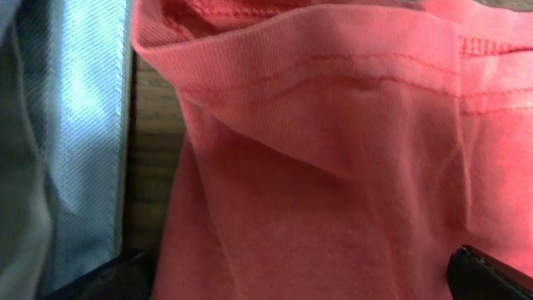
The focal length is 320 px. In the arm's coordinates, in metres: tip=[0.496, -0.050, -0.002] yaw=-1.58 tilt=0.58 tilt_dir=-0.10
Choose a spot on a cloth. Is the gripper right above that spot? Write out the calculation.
Cloth: at (401, 121)
Spot straight below the gripper: (297, 264)
Error right in the picture ≈ 0.031 m
Error up in the picture ≈ 0.043 m
Picture right, in the arm's axes = (cos(yaw), sin(yaw)) = (cos(-1.58), sin(-1.58)) = (-0.009, -1.000)
Picture up, in the arm's axes = (-sin(yaw), cos(yaw)) = (1.000, -0.009)
Move = error right × picture right + error up × picture up = 0.031 × (-0.009, -1.000) + 0.043 × (1.000, -0.009) = (0.043, -0.031) m
Target = tip + move = (0.496, -0.050) + (0.043, -0.031) = (0.539, -0.081) m
Distance to move = √(0.043² + (-0.031)²) = 0.053 m
Lined up (within 0.02 m)? 0.053 ≥ 0.02, so no
